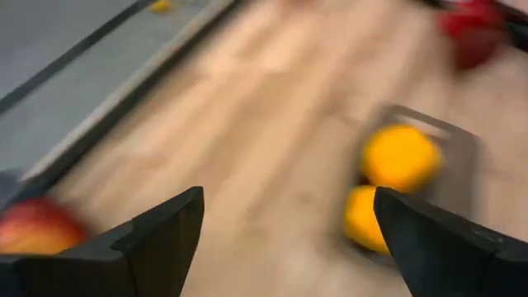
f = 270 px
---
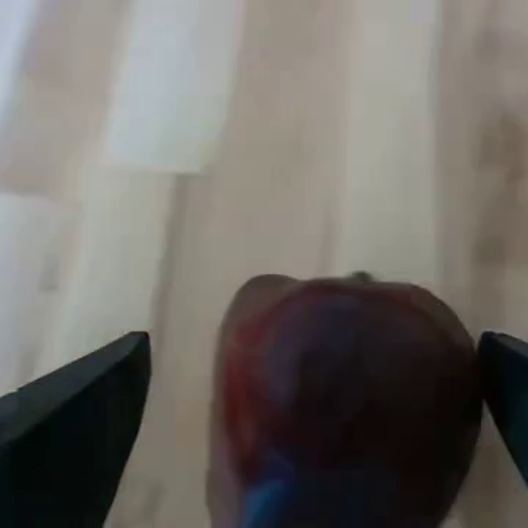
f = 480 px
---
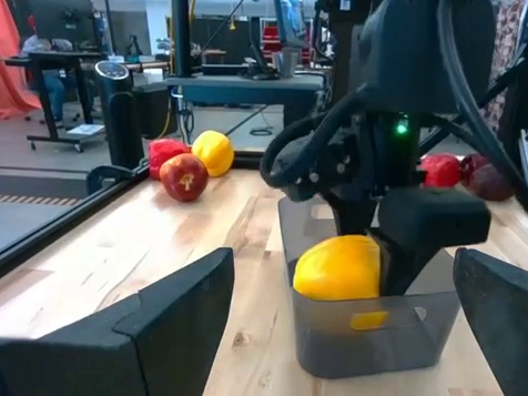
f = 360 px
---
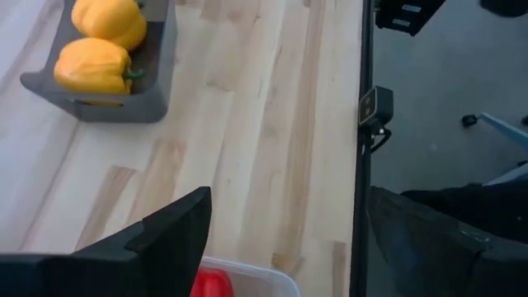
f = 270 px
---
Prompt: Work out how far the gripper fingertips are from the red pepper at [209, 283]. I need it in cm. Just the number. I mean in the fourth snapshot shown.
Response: 18.2

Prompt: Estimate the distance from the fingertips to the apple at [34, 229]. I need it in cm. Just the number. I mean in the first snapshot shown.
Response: 28.9

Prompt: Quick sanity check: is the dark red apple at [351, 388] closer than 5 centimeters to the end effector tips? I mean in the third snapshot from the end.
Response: yes

